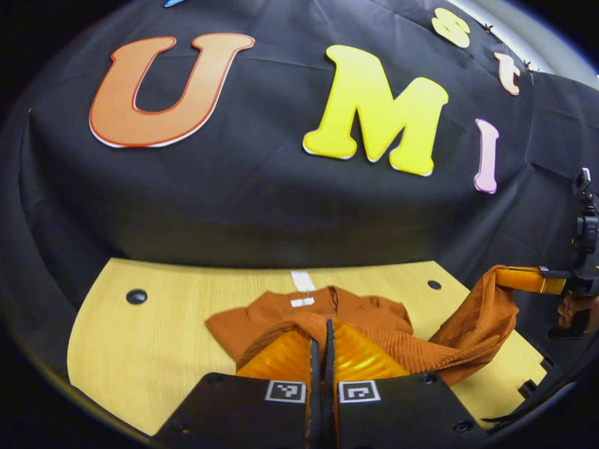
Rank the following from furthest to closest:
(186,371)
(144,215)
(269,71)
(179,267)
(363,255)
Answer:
1. (363,255)
2. (179,267)
3. (144,215)
4. (269,71)
5. (186,371)

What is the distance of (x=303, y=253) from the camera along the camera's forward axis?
0.578 m

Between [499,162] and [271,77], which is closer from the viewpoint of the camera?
[271,77]

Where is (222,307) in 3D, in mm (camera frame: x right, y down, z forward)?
(-170, 199, 436)

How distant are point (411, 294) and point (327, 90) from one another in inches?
25.02

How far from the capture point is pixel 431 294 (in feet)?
1.889

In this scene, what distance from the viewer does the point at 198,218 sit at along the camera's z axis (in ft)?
1.465

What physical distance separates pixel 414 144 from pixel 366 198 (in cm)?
19.6

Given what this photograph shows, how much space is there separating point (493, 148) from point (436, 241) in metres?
0.438

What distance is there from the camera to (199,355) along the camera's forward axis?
299 millimetres

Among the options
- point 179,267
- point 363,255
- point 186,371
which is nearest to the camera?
point 186,371

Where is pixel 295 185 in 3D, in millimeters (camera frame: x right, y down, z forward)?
(-8, -91, 455)

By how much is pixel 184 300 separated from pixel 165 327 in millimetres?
91

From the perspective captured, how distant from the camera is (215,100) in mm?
335

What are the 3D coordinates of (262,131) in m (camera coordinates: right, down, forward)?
(-0.073, -0.197, 0.386)

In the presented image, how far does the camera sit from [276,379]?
74 millimetres

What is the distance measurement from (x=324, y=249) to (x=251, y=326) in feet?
0.967

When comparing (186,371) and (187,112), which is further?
(187,112)

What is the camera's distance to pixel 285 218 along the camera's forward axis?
49.4cm

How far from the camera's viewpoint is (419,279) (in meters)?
0.649

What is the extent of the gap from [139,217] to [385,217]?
0.601 metres

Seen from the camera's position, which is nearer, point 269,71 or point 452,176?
point 269,71

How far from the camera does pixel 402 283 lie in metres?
0.613
